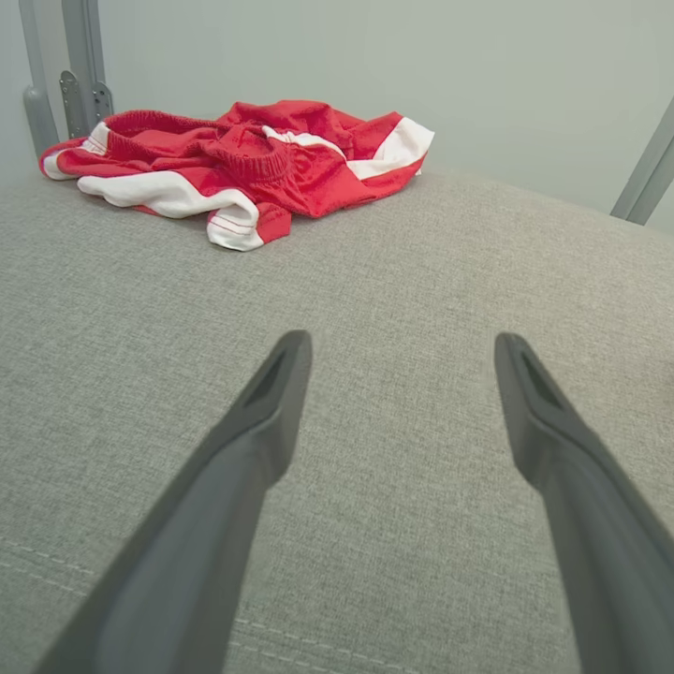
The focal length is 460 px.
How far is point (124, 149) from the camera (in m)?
0.32
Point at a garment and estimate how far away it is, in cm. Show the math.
Position in the image: (287, 157)
Endpoints: (78, 183), (419, 169)
Size in pixels = sqrt((419 - 78)^2 + (183 - 169)^2) = 341 px
Physical size: about 26.1 cm
Distance = focal length * physical size / size in pixels = 460 * 26.1 / 341 = 35.2 cm
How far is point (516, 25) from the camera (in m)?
0.68
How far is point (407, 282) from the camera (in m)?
0.30
